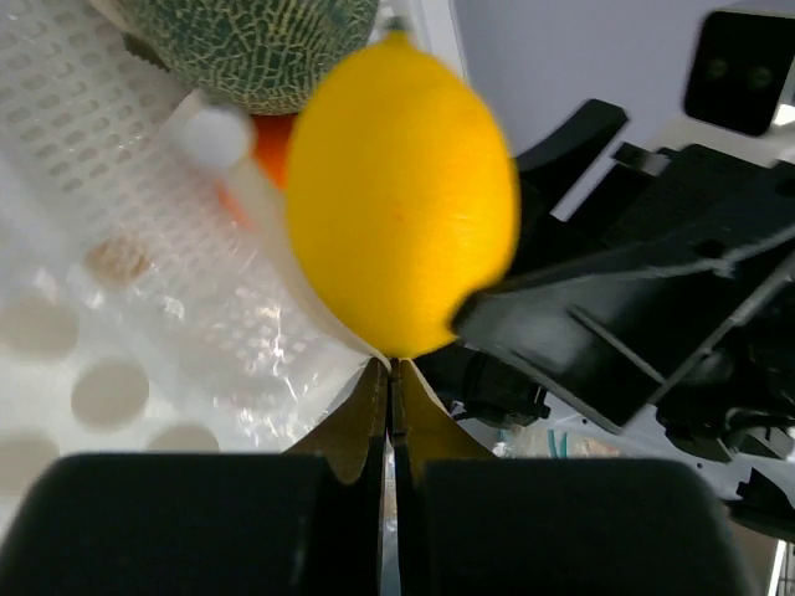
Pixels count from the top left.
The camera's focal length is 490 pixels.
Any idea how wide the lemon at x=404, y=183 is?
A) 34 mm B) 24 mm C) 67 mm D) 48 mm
C
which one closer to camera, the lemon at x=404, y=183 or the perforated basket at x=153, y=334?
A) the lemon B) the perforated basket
A
